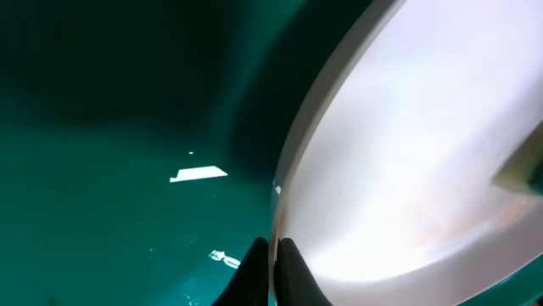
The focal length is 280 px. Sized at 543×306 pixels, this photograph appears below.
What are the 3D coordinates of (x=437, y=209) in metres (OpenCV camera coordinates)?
(0.090, 0.030, 0.149)

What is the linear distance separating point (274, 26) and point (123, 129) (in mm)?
58

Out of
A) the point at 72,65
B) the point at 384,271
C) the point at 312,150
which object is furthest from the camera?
the point at 384,271

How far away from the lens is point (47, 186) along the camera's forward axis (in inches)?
3.66

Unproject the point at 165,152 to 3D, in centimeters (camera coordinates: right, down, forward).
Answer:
(-3.8, 0.0, 9.6)

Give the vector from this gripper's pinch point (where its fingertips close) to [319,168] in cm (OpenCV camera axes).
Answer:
(1.8, -2.8, 0.9)

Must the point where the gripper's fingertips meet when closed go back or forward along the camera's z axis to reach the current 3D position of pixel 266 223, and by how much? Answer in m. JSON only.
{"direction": "forward", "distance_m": 0.031}

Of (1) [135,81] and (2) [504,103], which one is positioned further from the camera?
(2) [504,103]

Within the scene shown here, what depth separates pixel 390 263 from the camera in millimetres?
153

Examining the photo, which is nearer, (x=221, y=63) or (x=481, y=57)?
(x=221, y=63)

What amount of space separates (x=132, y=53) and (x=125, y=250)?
0.08m

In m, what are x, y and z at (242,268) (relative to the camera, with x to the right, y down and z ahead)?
(-0.008, 0.029, 0.071)

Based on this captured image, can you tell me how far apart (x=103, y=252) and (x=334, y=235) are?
0.322 feet

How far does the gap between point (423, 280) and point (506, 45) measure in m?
0.13

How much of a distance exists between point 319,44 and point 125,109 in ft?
0.22

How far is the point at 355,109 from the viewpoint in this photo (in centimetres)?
9.9

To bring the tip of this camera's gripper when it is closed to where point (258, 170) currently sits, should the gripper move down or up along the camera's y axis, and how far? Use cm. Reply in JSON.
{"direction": "up", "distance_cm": 2.7}

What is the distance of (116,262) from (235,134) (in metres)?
0.08

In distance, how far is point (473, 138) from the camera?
0.433 ft

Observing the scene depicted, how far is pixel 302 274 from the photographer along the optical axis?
6.7cm

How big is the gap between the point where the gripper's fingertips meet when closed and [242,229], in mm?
32

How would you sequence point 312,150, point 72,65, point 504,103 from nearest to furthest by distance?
1. point 72,65
2. point 312,150
3. point 504,103

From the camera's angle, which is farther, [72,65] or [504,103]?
[504,103]

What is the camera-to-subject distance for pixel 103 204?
10.1cm

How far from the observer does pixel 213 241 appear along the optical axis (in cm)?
12.4

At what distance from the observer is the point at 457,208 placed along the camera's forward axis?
0.15m

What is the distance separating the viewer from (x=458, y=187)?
14.7 centimetres
